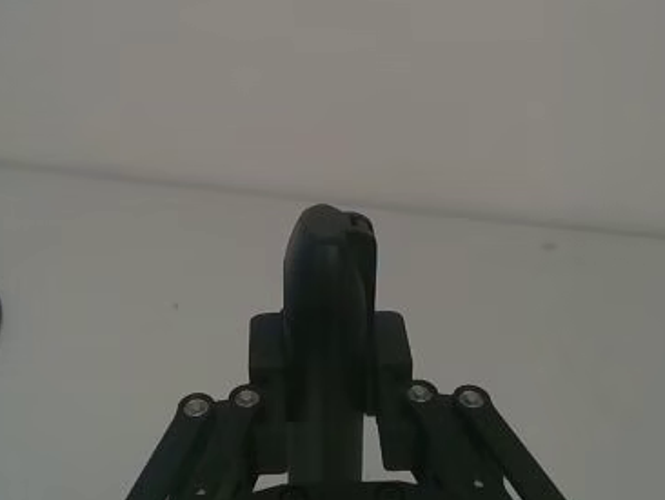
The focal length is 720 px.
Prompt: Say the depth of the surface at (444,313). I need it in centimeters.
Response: 47.9

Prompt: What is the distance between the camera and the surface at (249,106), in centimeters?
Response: 57.2

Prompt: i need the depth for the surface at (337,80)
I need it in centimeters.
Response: 54.8

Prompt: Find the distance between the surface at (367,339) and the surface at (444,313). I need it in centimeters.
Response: 32.6

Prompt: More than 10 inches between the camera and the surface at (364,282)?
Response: nope

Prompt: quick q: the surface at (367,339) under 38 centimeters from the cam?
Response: yep

